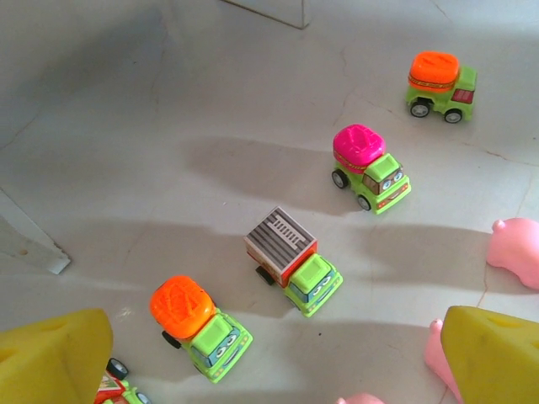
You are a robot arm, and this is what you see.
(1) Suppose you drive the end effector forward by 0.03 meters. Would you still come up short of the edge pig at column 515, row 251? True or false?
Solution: True.
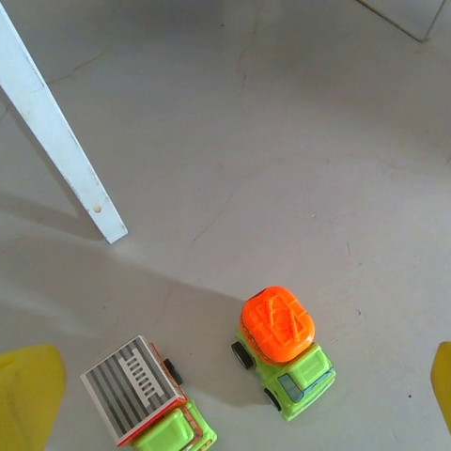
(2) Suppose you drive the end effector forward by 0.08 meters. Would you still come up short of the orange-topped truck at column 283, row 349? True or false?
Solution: False.
